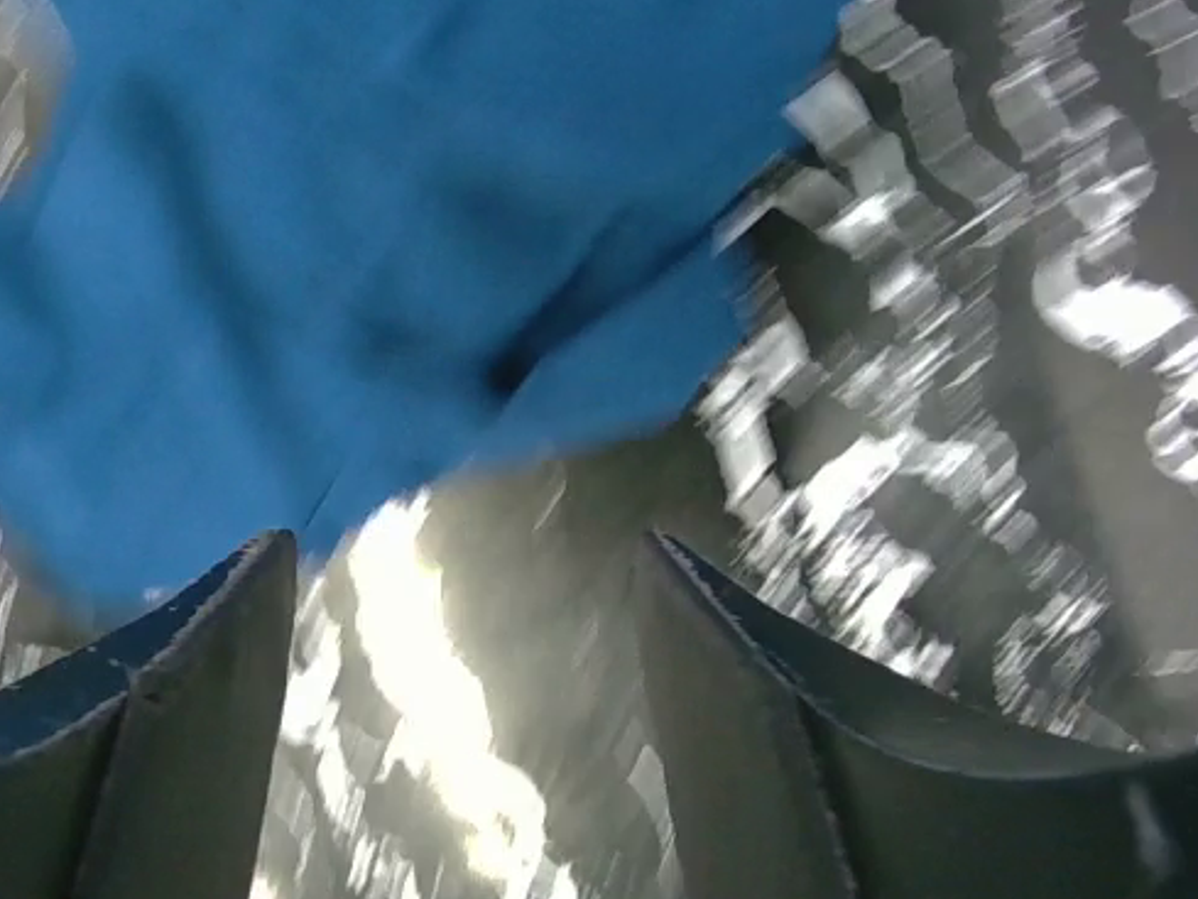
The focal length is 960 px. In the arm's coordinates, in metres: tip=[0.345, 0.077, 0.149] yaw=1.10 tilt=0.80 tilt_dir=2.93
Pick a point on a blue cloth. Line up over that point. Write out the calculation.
Blue cloth: at (422, 101)
Spot straight below the gripper: (589, 449)
Gap right in the picture ≈ -0.037 m
Gap up in the picture ≈ 0.093 m
Picture right, in the arm's axes = (cos(yaw), sin(yaw)) = (cos(1.10), sin(1.10)) = (0.454, 0.891)
Picture up, in the arm's axes = (-sin(yaw), cos(yaw)) = (-0.891, 0.454)
Move = gap right * picture right + gap up * picture up = -0.037 * (0.454, 0.891) + 0.093 * (-0.891, 0.454) = (-0.100, 0.009) m
Goal = tip + move = (0.345, 0.077) + (-0.100, 0.009) = (0.245, 0.086) m
Length of the move = sqrt((-0.100)^2 + 0.009^2) = 0.100 m
Lined up before the move (within 0.02 m)? 0.100 >= 0.02, so no
